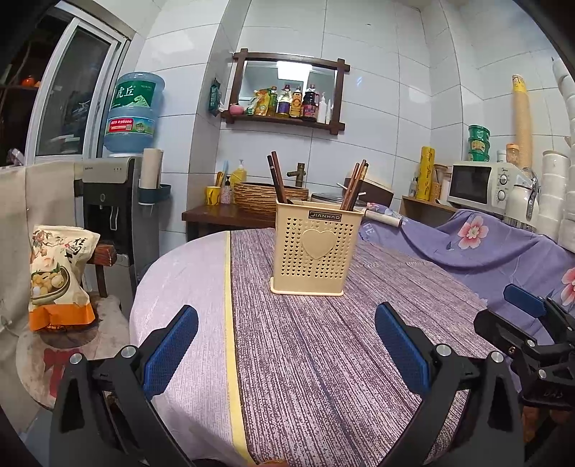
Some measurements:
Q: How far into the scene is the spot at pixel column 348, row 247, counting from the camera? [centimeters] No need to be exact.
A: 36cm
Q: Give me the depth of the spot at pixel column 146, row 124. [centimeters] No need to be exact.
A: 73cm
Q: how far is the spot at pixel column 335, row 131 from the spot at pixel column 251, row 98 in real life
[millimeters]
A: 566mm
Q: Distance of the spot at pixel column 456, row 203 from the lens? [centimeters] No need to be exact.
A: 95cm
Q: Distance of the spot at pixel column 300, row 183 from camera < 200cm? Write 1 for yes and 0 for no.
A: 1
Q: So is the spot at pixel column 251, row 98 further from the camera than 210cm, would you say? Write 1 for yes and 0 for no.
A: 0
